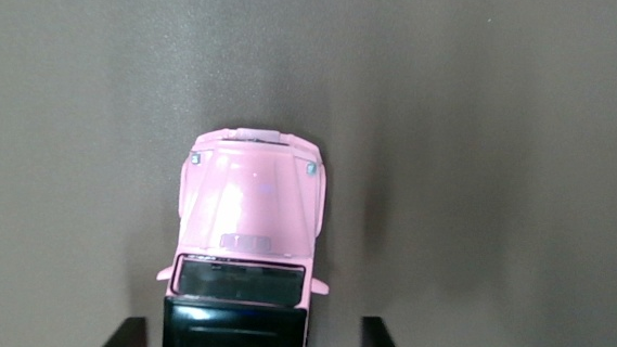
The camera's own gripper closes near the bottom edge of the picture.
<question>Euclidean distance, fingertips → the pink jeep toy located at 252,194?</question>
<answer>About 60 millimeters</answer>
